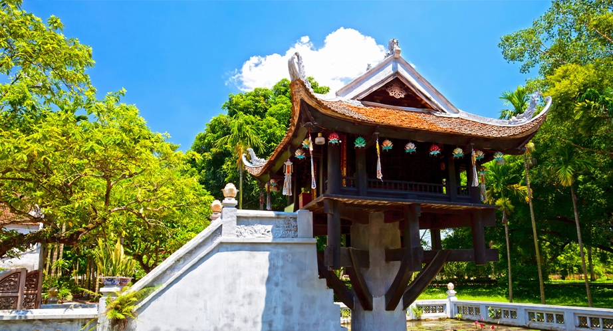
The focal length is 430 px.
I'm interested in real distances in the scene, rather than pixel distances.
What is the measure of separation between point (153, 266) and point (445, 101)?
52.1 ft

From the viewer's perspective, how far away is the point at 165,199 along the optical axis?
11.5 meters

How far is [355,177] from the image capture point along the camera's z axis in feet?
31.3

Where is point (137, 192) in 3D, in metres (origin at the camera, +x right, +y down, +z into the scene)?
(-4.45, 0.71, 11.48)

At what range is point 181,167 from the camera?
13.1 meters

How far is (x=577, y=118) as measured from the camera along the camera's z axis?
48.9ft

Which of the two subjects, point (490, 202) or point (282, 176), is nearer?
point (282, 176)

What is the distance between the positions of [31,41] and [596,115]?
16.9 meters

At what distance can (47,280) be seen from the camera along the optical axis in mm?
18812

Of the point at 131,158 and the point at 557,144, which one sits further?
the point at 557,144

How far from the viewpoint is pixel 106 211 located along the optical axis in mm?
10062

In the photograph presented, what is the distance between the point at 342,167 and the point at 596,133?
1197 centimetres

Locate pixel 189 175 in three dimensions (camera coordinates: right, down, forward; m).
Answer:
(-6.09, 0.50, 22.67)

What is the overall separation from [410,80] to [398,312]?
579cm

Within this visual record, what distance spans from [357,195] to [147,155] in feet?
16.4

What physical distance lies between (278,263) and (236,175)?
49.6 feet

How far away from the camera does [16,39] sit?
33.0ft

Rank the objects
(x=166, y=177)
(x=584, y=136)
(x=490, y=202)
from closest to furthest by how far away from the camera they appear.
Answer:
(x=166, y=177) < (x=584, y=136) < (x=490, y=202)

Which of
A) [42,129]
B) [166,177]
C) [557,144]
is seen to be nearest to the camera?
[42,129]

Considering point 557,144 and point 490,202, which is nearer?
point 557,144

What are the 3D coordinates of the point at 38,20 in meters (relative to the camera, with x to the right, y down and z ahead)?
(-6.43, -3.49, 10.45)

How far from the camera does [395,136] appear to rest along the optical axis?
9586 mm

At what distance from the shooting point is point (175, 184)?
11938mm
